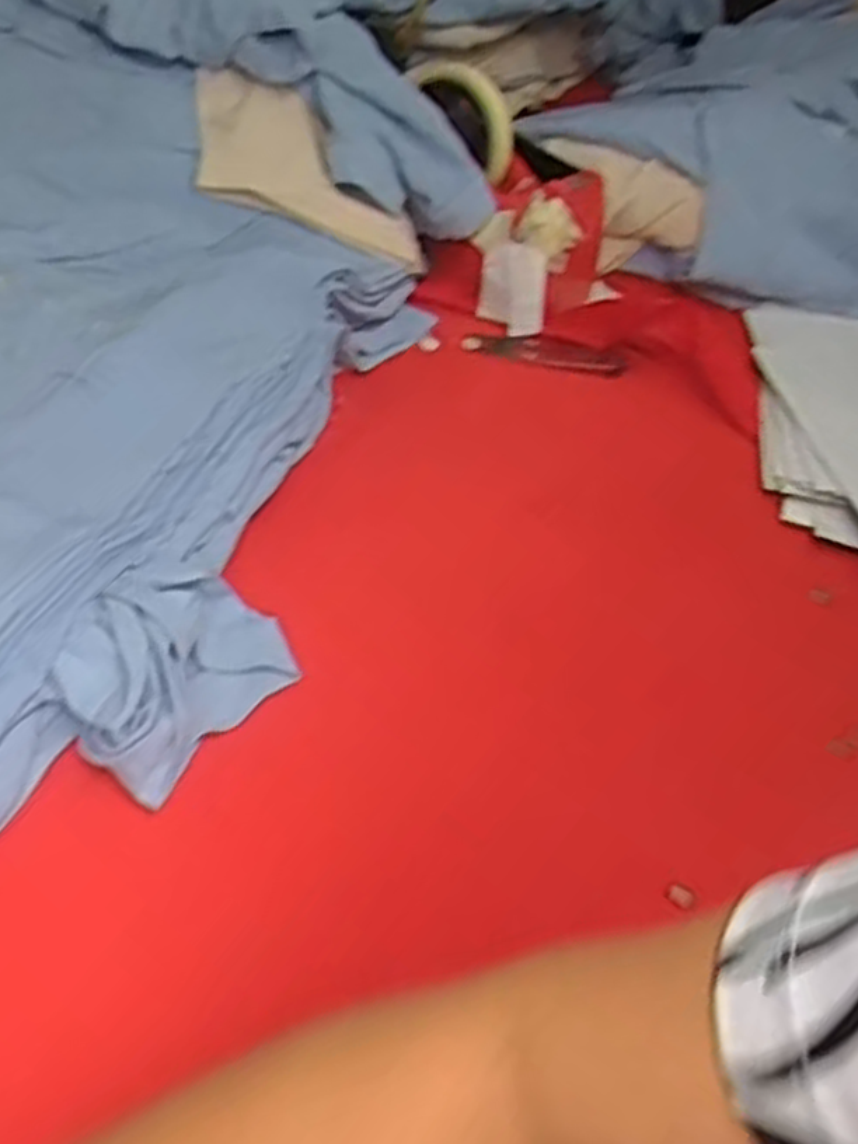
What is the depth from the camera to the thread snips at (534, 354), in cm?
68.8
